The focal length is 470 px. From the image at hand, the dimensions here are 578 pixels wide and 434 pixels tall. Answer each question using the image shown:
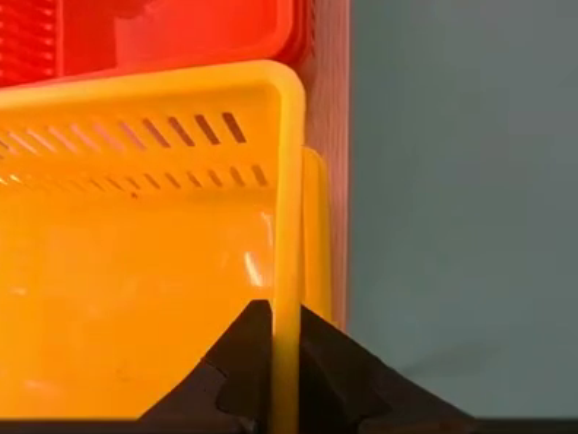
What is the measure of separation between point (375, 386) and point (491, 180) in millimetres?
304

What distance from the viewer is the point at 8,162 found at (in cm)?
14.9

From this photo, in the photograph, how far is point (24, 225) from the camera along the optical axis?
0.571 feet

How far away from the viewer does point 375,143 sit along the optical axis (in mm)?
366

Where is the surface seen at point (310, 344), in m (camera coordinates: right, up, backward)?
(0.003, -0.022, -0.081)

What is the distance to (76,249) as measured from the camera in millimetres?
170

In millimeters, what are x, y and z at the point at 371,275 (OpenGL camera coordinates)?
(60, -44, -360)

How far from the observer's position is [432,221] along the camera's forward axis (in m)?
0.350

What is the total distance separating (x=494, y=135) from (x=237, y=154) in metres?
0.256

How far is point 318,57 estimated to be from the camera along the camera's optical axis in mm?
236

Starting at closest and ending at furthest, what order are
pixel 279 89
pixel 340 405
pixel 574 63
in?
1. pixel 340 405
2. pixel 279 89
3. pixel 574 63

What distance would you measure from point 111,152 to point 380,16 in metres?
0.290

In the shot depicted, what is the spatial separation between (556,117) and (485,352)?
161 millimetres

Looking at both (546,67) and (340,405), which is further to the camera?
(546,67)

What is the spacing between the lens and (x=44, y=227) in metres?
0.173

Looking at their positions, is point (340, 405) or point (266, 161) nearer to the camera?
point (340, 405)

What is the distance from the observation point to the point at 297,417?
3.27 inches

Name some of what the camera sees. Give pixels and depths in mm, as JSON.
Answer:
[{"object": "yellow basket", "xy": [40, 276], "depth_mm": 169}]
